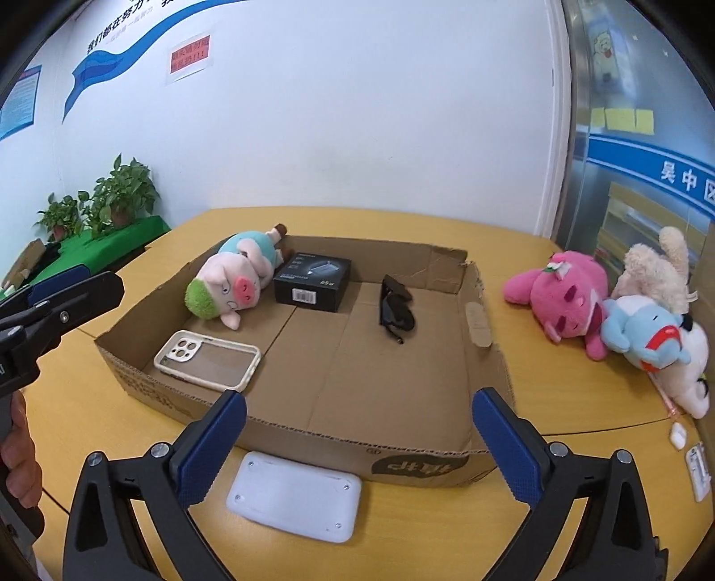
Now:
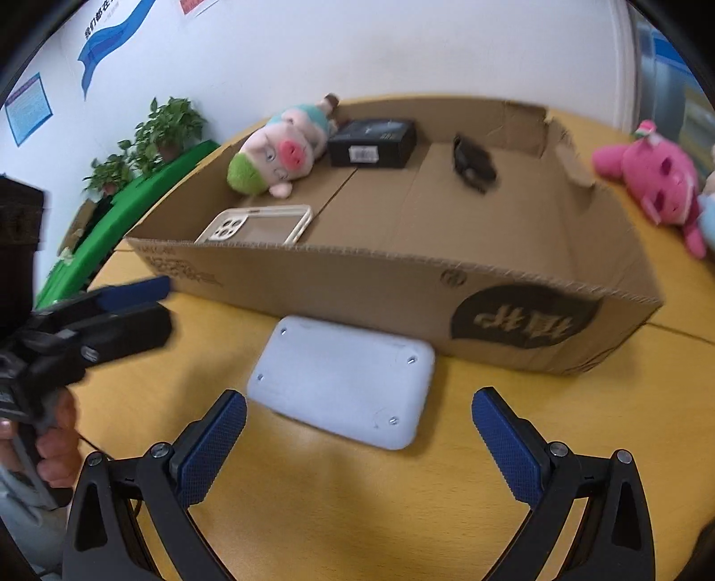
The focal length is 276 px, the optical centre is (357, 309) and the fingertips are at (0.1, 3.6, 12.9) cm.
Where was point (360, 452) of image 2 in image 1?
[314, 544]
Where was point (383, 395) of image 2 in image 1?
[329, 510]
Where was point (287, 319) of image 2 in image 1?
[252, 454]
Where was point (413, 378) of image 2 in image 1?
[348, 499]
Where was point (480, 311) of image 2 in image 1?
[390, 463]
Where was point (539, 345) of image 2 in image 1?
[432, 475]
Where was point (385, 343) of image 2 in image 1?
[326, 476]
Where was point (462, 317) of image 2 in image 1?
[379, 465]
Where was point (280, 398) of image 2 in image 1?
[254, 512]
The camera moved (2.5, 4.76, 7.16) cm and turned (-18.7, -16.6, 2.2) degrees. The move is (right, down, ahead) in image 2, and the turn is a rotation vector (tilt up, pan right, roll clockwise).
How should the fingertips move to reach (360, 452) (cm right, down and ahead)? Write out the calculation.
In image 1: (314, 544)
Lens distortion: too large to triangulate
Estimated depth ≈ 14.3 cm
Right of the camera ≈ 0.2 cm
Down from the camera ≈ 8.2 cm
From the fingertips = (right, down, depth) − fingertips = (0.2, 8.2, 14.3) − (0.1, 3.6, 12.9) = (0.1, 4.6, 1.4) cm
Between the fingers? no
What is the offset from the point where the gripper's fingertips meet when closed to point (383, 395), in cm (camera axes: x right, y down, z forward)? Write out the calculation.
In image 1: (329, 510)
Lens distortion: too large to triangulate
Estimated depth ≈ 13.7 cm
Right of the camera ≈ 1.4 cm
Down from the camera ≈ 4.4 cm
From the fingertips = (right, down, depth) − fingertips = (1.4, 4.4, 13.7) − (0.1, 3.6, 12.9) = (1.3, 0.8, 0.8) cm
Between the fingers? maybe
